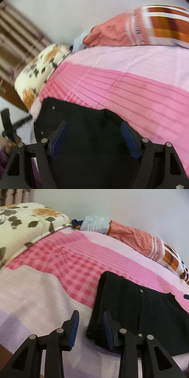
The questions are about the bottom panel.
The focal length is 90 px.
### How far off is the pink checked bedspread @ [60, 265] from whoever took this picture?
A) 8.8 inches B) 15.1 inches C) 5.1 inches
A

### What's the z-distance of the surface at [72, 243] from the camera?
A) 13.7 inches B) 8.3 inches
A

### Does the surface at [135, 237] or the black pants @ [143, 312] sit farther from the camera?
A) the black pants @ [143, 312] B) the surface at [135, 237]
B

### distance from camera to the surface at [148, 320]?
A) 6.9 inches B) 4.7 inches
A

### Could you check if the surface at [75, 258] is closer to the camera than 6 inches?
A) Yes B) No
B

